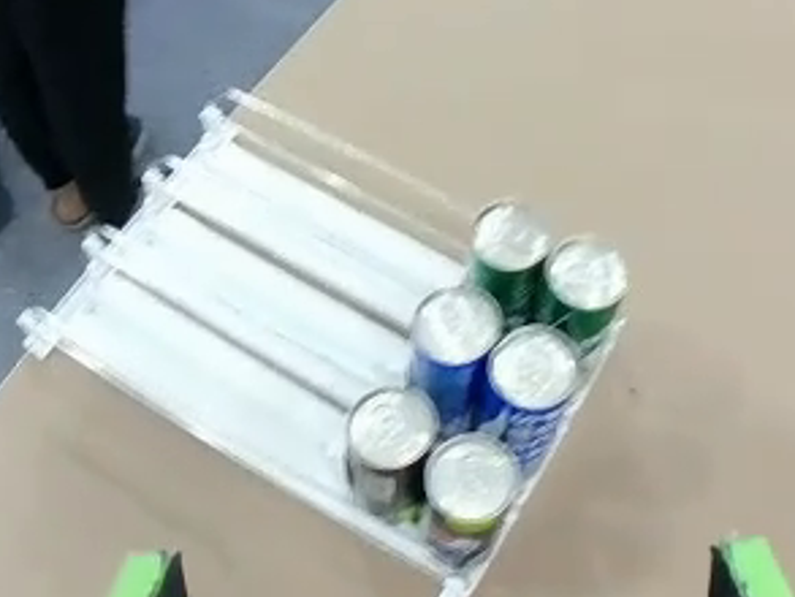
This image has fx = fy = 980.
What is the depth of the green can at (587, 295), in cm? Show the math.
Physical size ~ 5.0 cm
Opposite edges: (546, 274), (619, 311)
Size in pixels = sqrt((619 - 546)**2 + (311 - 274)**2) = 82 px
Depth = focal length * physical size / size in pixels = 980 * 5.0 / 82 = 59.8 cm
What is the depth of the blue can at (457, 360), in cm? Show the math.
Physical size ~ 4.3 cm
Opposite edges: (413, 360), (487, 360)
Size in pixels = 487 - 413 = 74 px
Depth = focal length * physical size / size in pixels = 980 * 4.3 / 74 = 56.9 cm
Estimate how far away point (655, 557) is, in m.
0.651
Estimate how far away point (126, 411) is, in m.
0.683
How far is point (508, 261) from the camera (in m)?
0.599
